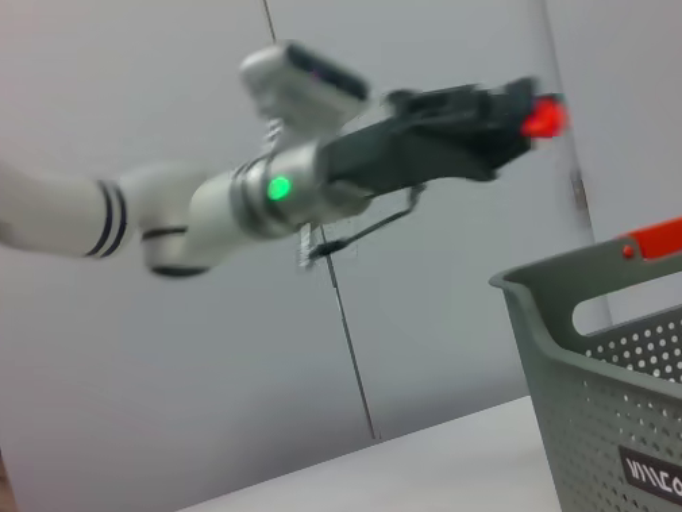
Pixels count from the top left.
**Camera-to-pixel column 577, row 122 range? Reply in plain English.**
90.0 centimeters.

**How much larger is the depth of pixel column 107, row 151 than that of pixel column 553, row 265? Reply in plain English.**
Something like 28.4 centimeters.

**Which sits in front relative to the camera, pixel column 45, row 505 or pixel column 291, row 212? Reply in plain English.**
Pixel column 291, row 212 is nearer.

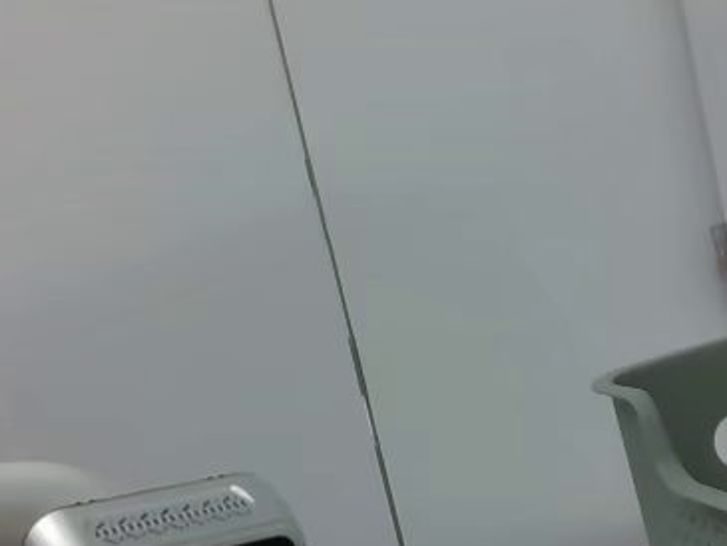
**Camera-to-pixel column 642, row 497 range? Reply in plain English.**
54.4 centimeters.

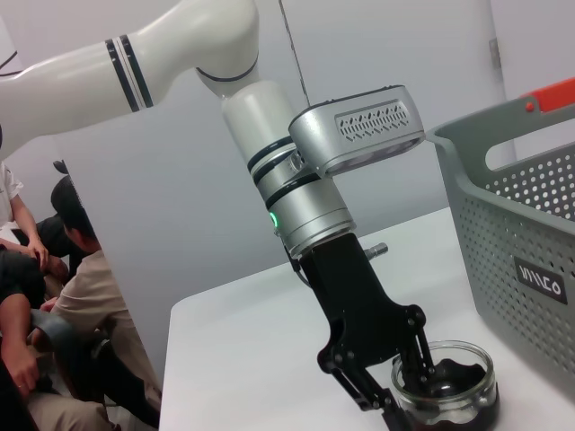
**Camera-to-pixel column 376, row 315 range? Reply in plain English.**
40.6 centimeters.

